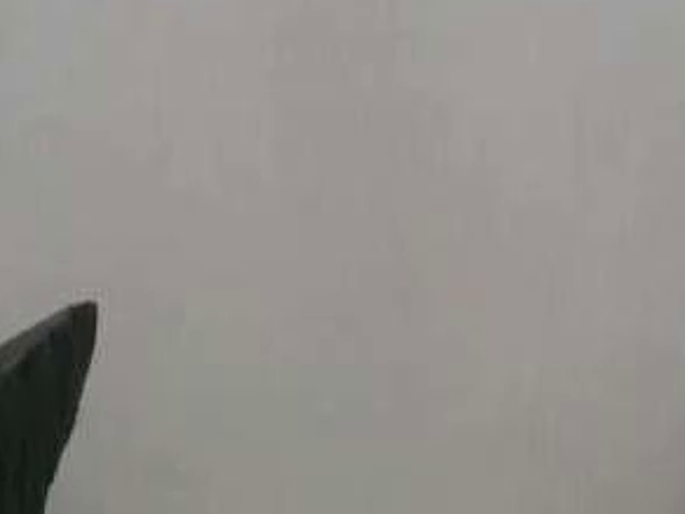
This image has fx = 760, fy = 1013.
i need the depth for the spot at column 566, row 360

about 15.6 inches

The spot at column 268, row 116 and the spot at column 165, row 449: distance?

about 6.1 inches

distance the spot at column 313, row 195 and the spot at column 566, row 360

about 5.8 inches

What's the distance to the spot at column 268, row 116 from the camera position?

about 15.9 inches

